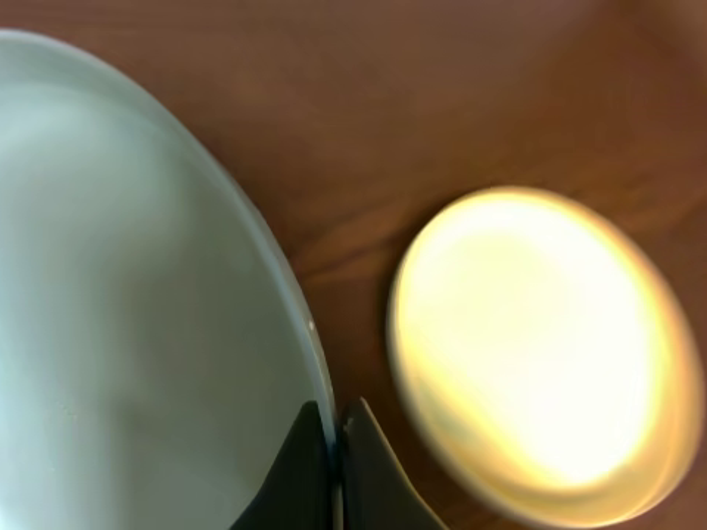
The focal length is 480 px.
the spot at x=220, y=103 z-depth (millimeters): 304
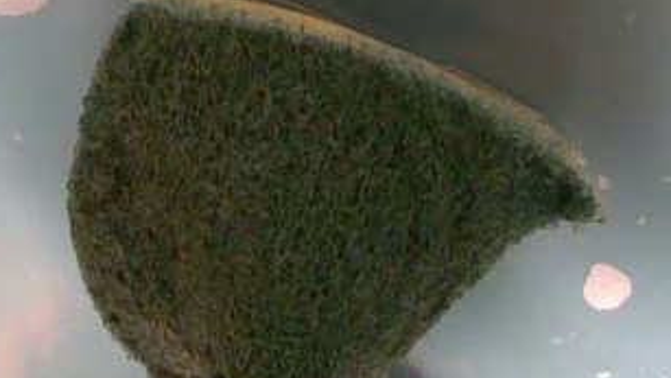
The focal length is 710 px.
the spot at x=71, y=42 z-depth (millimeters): 105
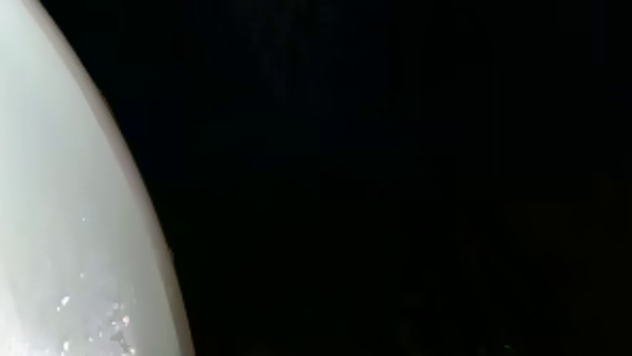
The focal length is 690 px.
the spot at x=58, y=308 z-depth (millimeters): 110
